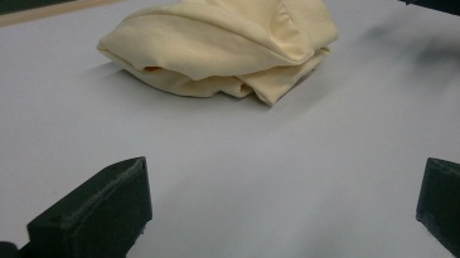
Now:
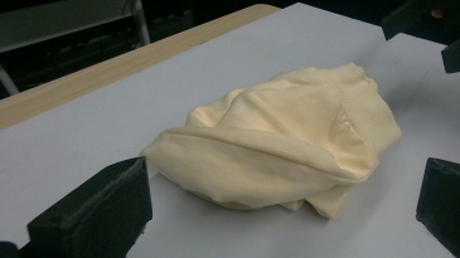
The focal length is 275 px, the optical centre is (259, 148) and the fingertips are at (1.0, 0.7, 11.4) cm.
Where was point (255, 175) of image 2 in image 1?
[195, 44]
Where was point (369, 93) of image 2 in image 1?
out of view
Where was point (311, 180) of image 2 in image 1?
[247, 52]
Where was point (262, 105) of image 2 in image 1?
out of view
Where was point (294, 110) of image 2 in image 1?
[238, 1]
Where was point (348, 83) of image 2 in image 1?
out of view
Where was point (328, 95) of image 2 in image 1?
out of view
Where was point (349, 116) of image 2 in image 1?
[288, 10]
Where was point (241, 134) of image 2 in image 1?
[183, 5]
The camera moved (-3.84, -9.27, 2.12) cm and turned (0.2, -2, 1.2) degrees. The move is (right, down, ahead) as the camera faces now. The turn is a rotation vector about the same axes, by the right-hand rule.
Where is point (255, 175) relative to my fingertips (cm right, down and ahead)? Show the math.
In image 1: (195, 44)
Lens distortion: small
With the camera's turn undone = (195, 44) rotated by (-0.2, 2, -1.2) degrees = (203, 47)
Disparity in y = 47 - 175 = -128 px
Pixels from centre = 47 - 148 = -101 px
Depth = (focal length · move down - pixels from centre · move ahead) / disparity = (275 · (-9.27) - (-101) · 2.12) / (-128) = (-2549.25 - (-214.12)) / (-128) = -2335.13 / (-128) = 18.2 cm
Right of the camera = (x - centre x) · depth / focal length = (255 - 259) · 18.2 / 275 = -0.3 cm
Down from the camera = (y - centre y) · depth / focal length = (175 - 148) · 18.2 / 275 = 1.8 cm
From the fingertips = (right, down, depth) - fingertips = (-0.3, 1.8, 18.2) - (1.0, 0.7, 11.4) = (-1.3, 1.1, 6.8) cm
Between the fingers? no
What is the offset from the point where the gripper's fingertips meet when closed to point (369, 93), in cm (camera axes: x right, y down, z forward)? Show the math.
In image 1: out of view, so can't triangulate
Estimated depth ≈ 21.9 cm
Right of the camera = (x - centre x) · depth / focal length = (369 - 259) · 21.9 / 275 = 8.8 cm
Down from the camera = (y - centre y) · depth / focal length = (93 - 148) · 21.9 / 275 = -4.4 cm
From the fingertips = (right, down, depth) - fingertips = (8.8, -4.4, 21.9) - (1.0, 0.7, 11.4) = (7.8, -5.1, 10.5) cm
Between the fingers? no
